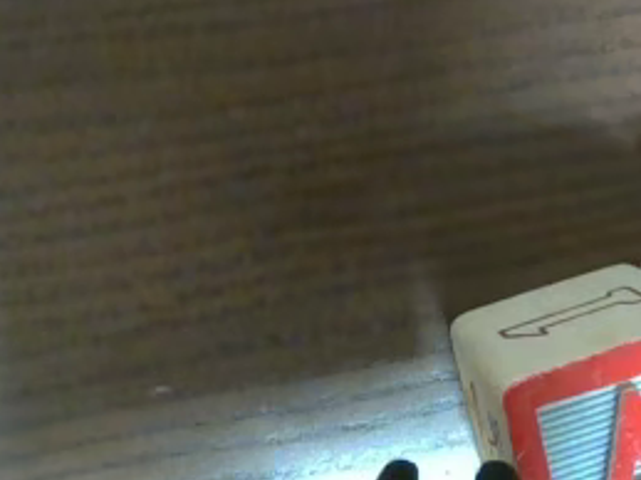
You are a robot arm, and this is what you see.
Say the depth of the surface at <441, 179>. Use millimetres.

Approximately 113mm.

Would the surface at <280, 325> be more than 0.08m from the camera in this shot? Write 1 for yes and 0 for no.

1

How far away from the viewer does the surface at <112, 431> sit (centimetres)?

Approximately 12cm.

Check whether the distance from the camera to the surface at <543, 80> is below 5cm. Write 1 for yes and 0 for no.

0

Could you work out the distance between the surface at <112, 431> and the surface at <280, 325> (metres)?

Approximately 0.03m.

